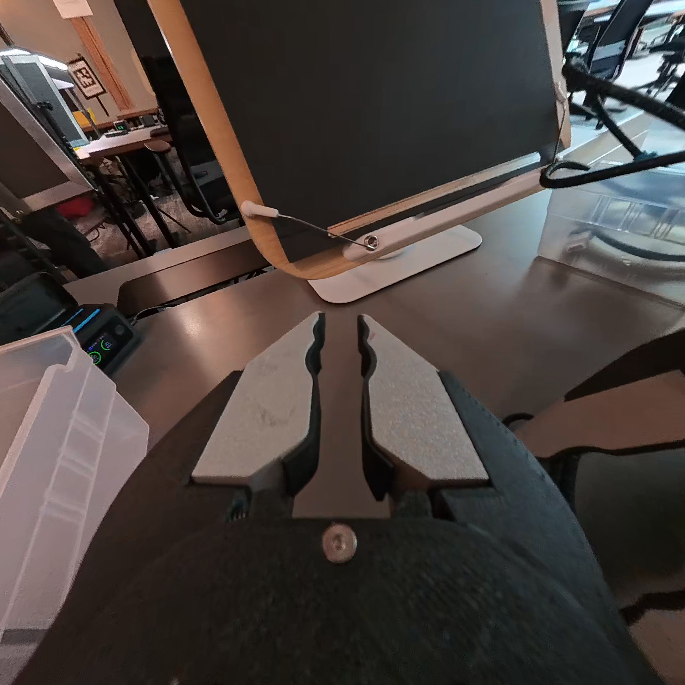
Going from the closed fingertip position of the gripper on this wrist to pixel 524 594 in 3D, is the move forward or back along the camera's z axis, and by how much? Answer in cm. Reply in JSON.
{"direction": "back", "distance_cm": 10.8}

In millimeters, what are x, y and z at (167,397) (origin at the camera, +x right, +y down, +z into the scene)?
(-159, 50, 261)

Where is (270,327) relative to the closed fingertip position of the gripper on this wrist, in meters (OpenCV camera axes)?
(-0.077, -0.001, 0.158)

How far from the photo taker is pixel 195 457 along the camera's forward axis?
0.223ft

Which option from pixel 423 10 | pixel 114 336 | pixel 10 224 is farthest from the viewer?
pixel 10 224

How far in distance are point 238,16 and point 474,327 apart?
282 millimetres

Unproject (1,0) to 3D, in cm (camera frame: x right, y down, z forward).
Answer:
(-347.4, -348.5, 293.2)

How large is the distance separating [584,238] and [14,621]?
44.8 cm

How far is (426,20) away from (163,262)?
432 mm

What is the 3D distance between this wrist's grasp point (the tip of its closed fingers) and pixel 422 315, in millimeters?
162

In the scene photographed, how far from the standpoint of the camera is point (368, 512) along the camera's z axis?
0.581 ft

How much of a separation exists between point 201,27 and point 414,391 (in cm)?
24.5

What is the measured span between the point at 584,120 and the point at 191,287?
447.9cm

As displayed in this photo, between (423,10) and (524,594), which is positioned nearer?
(524,594)

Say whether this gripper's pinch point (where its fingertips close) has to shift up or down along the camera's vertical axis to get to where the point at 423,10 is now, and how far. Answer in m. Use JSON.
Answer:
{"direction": "up", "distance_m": 0.236}

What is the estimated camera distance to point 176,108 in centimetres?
122.6

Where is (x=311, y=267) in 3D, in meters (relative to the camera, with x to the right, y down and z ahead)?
(-0.024, -0.058, 0.225)

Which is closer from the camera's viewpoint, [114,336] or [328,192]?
[328,192]

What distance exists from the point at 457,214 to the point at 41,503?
1.009 feet

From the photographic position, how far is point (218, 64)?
17.7cm

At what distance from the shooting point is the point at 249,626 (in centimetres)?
4.1

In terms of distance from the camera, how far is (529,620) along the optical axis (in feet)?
0.137

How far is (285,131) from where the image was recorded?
0.639 feet

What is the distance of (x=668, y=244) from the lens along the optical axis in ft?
0.781

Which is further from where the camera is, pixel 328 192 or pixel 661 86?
pixel 661 86

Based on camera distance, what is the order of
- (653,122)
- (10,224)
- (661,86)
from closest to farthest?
1. (653,122)
2. (10,224)
3. (661,86)

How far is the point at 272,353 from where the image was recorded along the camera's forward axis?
0.336 feet
